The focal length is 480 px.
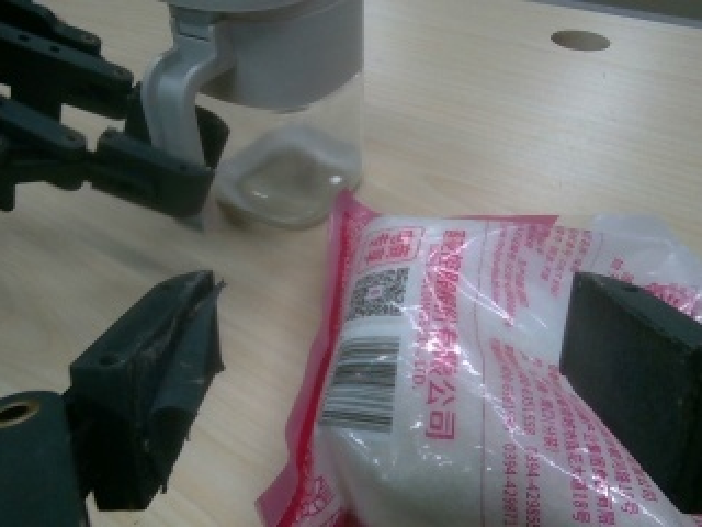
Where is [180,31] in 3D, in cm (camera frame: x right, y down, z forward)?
(-6.8, -9.2, 18.8)

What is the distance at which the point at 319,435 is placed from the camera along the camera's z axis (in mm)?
135

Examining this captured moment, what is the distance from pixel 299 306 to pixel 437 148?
0.150m

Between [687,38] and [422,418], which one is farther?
[687,38]

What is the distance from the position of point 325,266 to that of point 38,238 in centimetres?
15.5

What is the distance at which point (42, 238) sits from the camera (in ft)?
0.819

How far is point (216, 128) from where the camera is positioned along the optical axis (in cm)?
22.1

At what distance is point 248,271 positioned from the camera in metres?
0.231

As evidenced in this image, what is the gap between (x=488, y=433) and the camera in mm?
124

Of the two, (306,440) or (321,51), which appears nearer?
(306,440)

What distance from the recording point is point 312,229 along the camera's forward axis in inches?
9.90

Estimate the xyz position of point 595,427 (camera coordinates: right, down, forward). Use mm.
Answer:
(64, 43, 125)

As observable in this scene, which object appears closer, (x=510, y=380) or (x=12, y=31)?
(x=510, y=380)

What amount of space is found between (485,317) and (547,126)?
0.724ft

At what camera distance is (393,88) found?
1.182 feet

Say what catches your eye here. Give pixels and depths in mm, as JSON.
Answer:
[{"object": "jar", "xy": [284, 99], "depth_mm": 211}]

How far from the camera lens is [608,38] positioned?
42.6 centimetres
